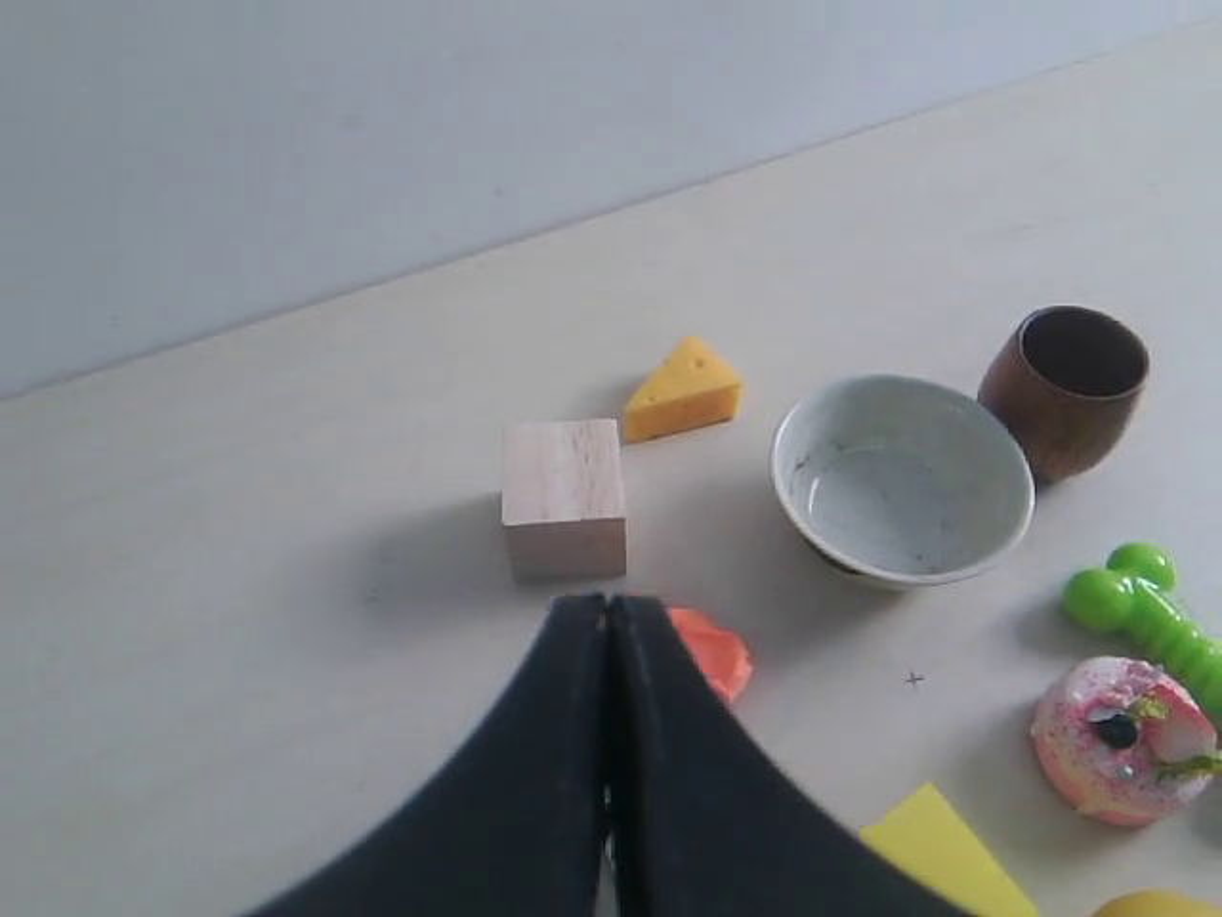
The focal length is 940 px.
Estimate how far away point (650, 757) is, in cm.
8.0
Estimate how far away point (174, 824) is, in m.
0.436
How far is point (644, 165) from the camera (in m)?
0.666
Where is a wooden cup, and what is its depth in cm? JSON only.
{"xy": [1062, 383], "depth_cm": 52.6}
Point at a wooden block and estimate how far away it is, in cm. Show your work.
Location: (562, 488)
Edge pixels: (564, 423), (564, 577)
Apparent span = 577 - 423 = 154 px
Real span: about 8.2 cm
Distance = focal length * real span / apparent span = 940 * 8.2 / 154 = 50.1 cm
